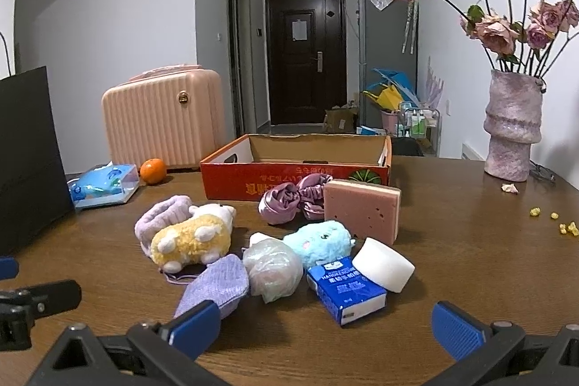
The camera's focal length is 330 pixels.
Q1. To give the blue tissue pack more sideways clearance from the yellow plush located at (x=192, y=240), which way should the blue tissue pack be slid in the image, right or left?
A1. right

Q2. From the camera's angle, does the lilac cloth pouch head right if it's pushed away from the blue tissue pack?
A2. no

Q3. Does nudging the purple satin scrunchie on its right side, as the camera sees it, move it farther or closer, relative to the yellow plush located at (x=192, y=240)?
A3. closer

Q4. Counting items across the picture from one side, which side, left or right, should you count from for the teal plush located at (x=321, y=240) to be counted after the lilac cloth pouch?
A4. left

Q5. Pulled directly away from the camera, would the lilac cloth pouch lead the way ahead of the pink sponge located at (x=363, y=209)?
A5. no

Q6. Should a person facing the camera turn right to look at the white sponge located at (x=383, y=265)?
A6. no

